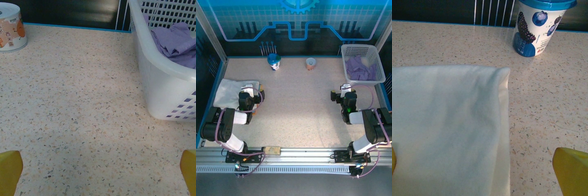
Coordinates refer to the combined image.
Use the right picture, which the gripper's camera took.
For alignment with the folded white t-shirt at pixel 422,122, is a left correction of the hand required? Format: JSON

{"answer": true}

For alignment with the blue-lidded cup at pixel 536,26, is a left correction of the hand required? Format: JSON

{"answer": false}

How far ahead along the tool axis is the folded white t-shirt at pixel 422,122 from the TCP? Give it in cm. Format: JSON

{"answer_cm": 1.4}

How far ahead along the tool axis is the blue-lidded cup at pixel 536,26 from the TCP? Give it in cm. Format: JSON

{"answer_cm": 21.2}

